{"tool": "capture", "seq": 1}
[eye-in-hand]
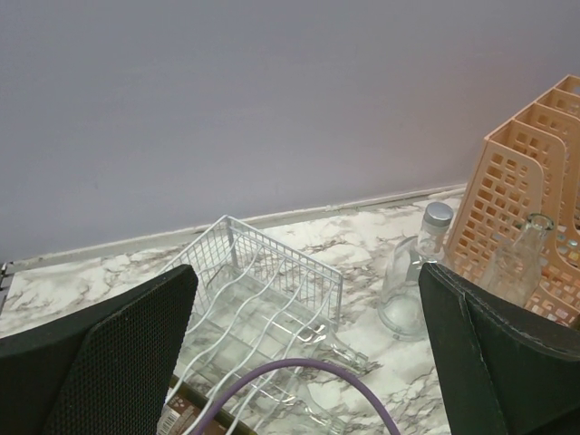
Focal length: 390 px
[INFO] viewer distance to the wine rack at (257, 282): 68 centimetres
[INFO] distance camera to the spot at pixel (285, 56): 60 centimetres
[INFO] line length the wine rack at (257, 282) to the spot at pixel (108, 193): 30 centimetres
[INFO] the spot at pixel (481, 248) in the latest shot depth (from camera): 59 centimetres
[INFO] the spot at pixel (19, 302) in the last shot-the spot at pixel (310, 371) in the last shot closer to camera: The spot at pixel (310, 371) in the last shot
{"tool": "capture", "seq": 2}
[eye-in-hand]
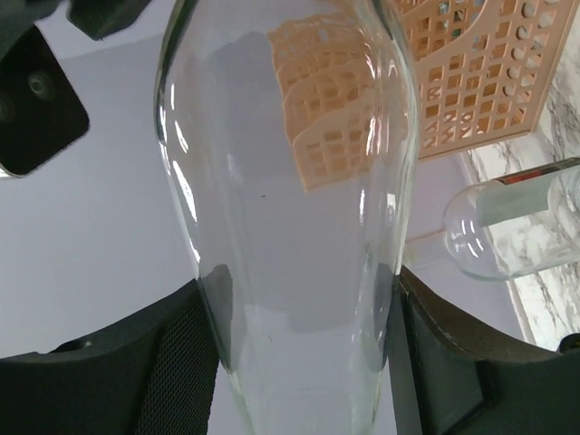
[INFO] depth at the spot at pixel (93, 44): 75 centimetres
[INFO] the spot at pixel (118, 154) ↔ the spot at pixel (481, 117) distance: 60 centimetres
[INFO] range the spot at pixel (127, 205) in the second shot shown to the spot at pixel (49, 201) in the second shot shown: 14 centimetres
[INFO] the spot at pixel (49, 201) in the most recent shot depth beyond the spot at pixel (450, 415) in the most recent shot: 65 centimetres
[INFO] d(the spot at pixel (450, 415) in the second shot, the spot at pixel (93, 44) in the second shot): 86 centimetres
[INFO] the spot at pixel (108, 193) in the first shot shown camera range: 70 centimetres
